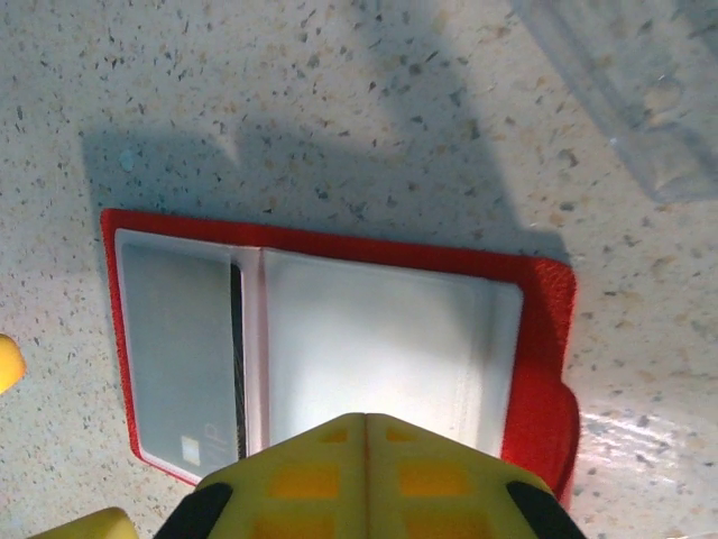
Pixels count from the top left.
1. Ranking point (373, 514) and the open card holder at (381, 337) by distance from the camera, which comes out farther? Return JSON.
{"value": "open card holder at (381, 337)"}
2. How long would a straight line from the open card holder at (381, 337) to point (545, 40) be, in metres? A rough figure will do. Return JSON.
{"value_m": 0.08}
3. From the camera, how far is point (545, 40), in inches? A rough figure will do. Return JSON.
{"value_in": 4}
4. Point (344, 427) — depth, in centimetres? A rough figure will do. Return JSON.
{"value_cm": 8}
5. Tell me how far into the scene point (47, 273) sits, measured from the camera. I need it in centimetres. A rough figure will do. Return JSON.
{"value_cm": 19}
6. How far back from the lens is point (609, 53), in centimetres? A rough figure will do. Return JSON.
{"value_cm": 9}
